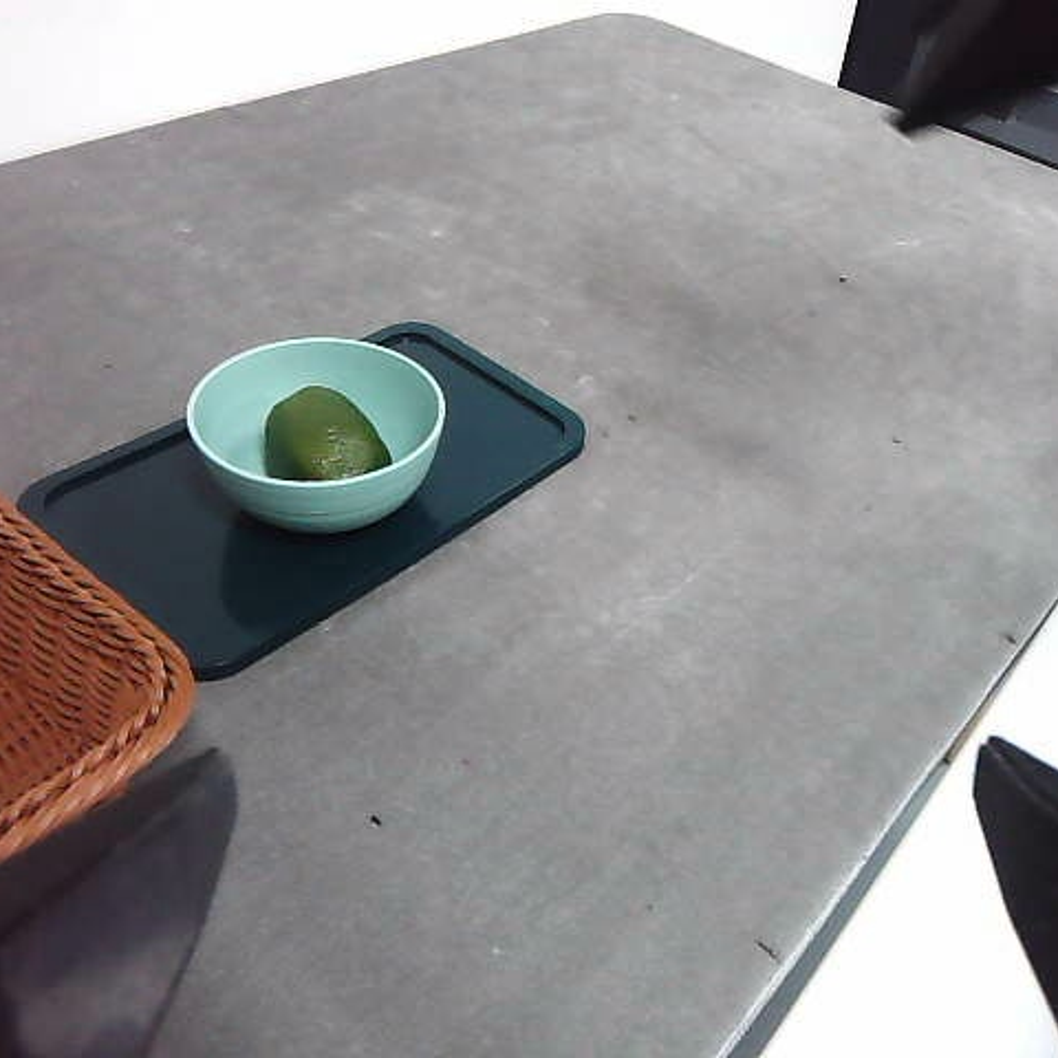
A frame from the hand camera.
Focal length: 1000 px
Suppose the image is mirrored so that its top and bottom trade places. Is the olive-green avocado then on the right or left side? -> Left.
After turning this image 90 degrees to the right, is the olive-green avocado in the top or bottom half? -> Top.
